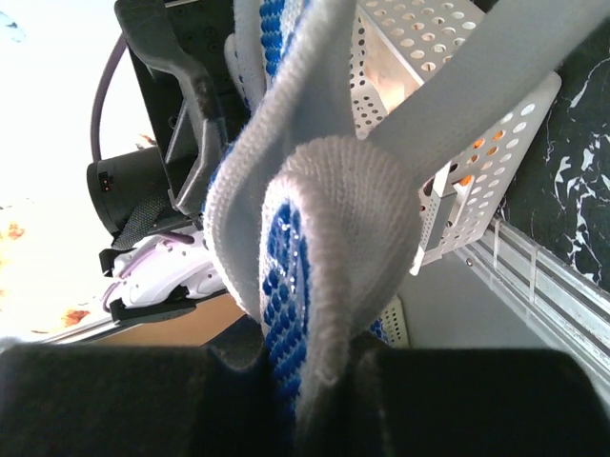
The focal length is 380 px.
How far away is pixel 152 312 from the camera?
1.496 feet

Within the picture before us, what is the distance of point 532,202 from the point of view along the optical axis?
0.957 feet

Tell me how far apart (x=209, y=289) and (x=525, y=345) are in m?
0.37

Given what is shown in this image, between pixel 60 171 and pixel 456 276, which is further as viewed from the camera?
pixel 60 171

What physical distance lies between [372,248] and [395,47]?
0.721ft

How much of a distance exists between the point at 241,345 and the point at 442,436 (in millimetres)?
55

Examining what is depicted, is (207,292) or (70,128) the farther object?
(70,128)

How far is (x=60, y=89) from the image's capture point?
622 mm

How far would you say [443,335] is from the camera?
0.61 m

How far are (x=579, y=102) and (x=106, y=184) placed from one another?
0.973ft

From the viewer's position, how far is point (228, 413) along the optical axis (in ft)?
0.12

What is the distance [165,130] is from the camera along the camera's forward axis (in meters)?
0.17

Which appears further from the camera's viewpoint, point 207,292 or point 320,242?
point 207,292

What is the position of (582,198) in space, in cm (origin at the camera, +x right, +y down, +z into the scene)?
(18.1, -2.2, 24.2)

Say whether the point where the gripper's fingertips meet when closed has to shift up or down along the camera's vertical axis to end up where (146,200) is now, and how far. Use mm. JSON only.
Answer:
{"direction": "up", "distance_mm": 41}

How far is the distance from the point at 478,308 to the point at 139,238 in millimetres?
388

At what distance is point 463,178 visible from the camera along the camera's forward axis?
0.27m

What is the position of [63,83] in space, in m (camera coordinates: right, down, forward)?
(-0.405, -0.250, 0.618)

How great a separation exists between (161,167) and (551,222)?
11.17 inches

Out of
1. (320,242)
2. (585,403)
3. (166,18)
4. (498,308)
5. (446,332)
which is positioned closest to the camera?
(585,403)

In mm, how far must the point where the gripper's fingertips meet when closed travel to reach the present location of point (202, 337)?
662

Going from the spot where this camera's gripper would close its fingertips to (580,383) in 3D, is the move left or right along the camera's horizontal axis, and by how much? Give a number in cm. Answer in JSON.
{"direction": "right", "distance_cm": 2.6}

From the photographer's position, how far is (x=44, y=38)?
1.893 feet

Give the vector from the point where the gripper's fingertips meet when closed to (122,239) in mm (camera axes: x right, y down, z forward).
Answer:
(-124, -15, 108)

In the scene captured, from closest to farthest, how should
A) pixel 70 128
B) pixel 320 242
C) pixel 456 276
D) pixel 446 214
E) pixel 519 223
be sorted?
pixel 320 242, pixel 446 214, pixel 519 223, pixel 456 276, pixel 70 128

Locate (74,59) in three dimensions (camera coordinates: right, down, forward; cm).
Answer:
(-37.7, -28.3, 60.3)

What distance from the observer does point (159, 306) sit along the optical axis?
462mm
